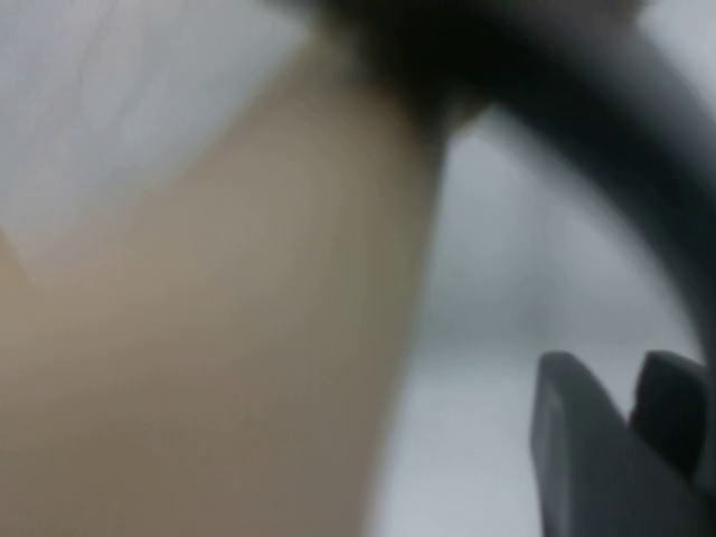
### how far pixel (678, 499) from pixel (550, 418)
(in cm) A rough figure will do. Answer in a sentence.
Measured point to point, pixel (678, 499) and pixel (550, 418) are 3 centimeters apart.

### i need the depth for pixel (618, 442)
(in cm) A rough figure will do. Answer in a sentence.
The estimated depth of pixel (618, 442) from the camera is 8 centimeters.

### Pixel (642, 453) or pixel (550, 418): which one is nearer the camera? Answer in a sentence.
In this photo, of pixel (642, 453) and pixel (550, 418), the one closer to the camera is pixel (642, 453).

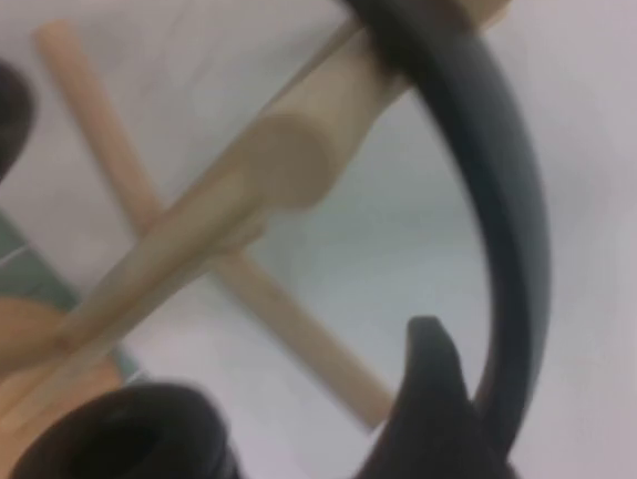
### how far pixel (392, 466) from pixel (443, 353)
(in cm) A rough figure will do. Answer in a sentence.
Measured point to point, pixel (392, 466) and pixel (443, 353) are 3 centimeters apart.

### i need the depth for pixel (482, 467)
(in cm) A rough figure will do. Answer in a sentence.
The estimated depth of pixel (482, 467) from the camera is 7 centimeters.

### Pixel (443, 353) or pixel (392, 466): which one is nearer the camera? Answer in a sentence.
In this photo, of pixel (443, 353) and pixel (392, 466), the one closer to the camera is pixel (392, 466).

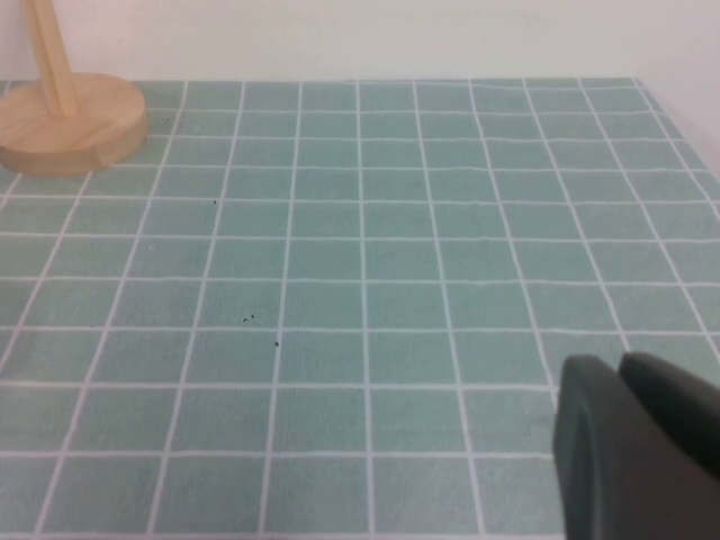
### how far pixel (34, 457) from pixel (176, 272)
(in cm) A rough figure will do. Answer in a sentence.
Measured point to point, pixel (34, 457) and pixel (176, 272) are 12 centimeters apart.

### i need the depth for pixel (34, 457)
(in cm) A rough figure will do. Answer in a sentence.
The estimated depth of pixel (34, 457) from the camera is 26 centimeters.

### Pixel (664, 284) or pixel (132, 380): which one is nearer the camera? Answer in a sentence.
In this photo, of pixel (664, 284) and pixel (132, 380), the one closer to the camera is pixel (132, 380).

